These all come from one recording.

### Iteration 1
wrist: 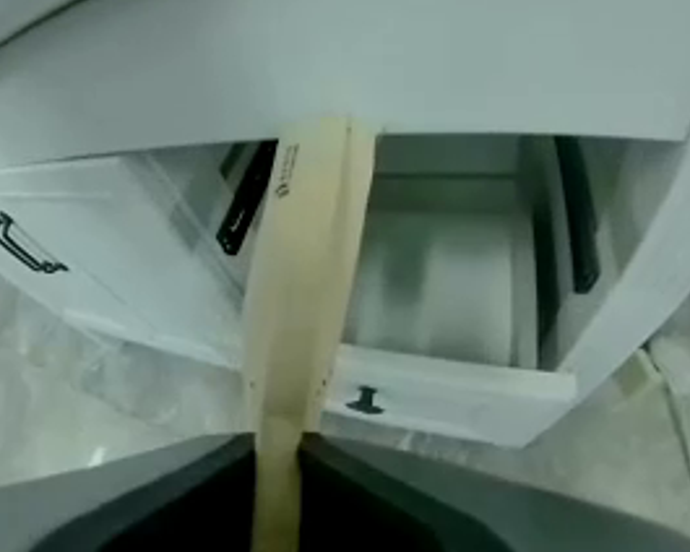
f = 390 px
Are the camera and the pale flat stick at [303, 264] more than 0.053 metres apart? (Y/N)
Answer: Y
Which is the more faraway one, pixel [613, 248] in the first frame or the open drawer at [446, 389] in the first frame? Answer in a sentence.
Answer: The open drawer at [446, 389] in the first frame is the farther one.

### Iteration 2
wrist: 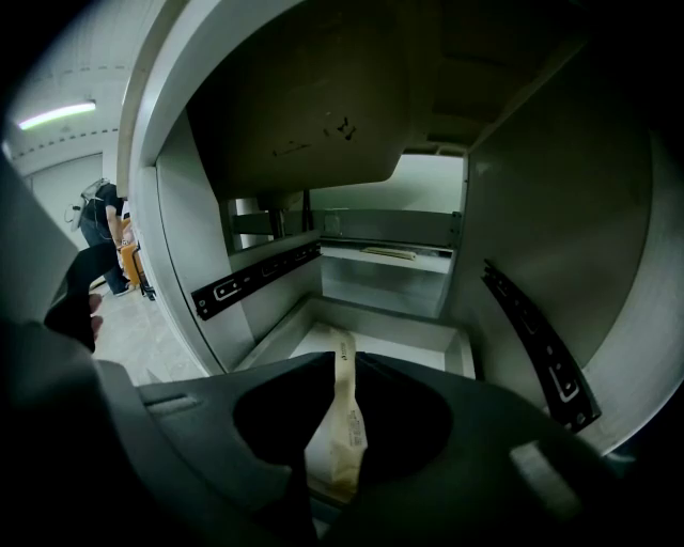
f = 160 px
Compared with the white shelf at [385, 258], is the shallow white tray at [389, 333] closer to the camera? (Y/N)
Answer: Y
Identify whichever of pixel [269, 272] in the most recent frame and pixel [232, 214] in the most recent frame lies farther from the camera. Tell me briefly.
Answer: pixel [232, 214] in the most recent frame
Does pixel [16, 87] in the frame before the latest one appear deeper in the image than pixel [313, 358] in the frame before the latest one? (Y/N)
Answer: Y
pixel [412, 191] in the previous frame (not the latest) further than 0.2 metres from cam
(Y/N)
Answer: Y
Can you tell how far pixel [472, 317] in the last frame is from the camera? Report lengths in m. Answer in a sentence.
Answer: It's roughly 0.210 metres from the lens.
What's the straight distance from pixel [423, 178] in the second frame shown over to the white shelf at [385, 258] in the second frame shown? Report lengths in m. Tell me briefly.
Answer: About 0.292 metres.
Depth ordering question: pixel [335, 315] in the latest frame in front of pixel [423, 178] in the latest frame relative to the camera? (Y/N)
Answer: Y
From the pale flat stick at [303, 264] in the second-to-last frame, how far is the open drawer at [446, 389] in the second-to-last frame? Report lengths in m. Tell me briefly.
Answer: Just about 0.195 metres.
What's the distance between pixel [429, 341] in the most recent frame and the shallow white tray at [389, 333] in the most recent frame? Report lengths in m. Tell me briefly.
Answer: About 0.060 metres apart.
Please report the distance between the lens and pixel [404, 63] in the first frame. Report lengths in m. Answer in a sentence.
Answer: I'd estimate 0.129 metres.
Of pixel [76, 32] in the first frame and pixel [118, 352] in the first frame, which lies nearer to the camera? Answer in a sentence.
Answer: It looks like pixel [76, 32] in the first frame is nearer.
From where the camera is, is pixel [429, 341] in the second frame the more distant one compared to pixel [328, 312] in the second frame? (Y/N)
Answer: N
